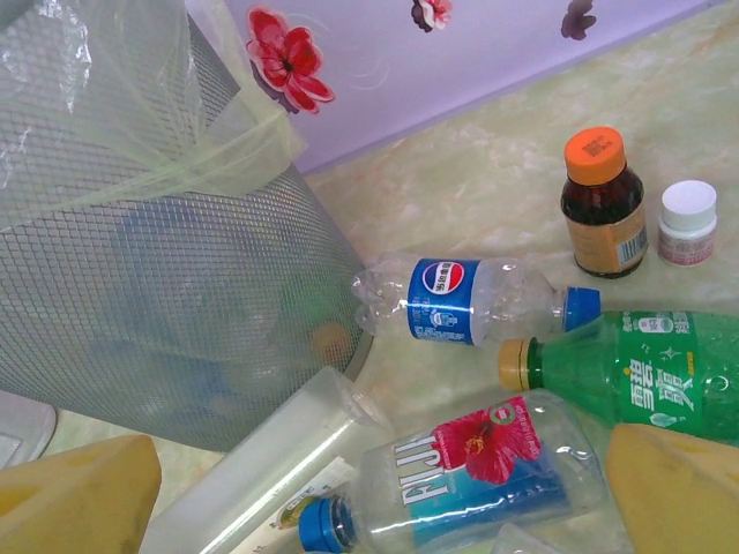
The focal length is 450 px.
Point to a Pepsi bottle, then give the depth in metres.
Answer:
[462, 302], 0.274 metres

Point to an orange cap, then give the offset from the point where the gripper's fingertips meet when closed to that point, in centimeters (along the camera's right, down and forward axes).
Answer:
(596, 159), offset (11.4, -9.7, 13.8)

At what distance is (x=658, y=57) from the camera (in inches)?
15.28

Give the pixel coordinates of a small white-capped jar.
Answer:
[689,223]

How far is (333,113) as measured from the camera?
1.698 ft

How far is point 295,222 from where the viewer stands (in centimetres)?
27.8

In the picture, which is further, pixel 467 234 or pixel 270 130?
pixel 467 234

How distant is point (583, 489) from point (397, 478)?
0.09 meters

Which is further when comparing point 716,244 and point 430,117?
point 430,117

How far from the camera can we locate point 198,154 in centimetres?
20.2

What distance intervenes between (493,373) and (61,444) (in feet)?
1.49

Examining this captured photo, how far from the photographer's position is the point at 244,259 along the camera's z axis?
0.789 feet

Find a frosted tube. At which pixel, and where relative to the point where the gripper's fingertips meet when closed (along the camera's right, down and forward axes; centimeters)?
(267, 463), offset (-6.5, 7.6, 17.8)

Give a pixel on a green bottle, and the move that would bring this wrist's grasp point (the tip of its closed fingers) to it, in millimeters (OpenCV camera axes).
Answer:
(647, 374), offset (122, 7, 108)

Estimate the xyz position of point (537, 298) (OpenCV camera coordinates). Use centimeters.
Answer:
(9.8, 1.2, 26.8)

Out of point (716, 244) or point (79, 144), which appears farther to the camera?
point (716, 244)

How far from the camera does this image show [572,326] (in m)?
0.26

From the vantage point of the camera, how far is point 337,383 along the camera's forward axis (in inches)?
11.31

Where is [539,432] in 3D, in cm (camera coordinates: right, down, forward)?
(8.1, 7.5, 21.7)

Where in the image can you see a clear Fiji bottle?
(485,473)

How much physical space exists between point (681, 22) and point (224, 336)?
0.47 m

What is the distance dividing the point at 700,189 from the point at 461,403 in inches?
7.35

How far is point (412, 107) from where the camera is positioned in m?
0.51
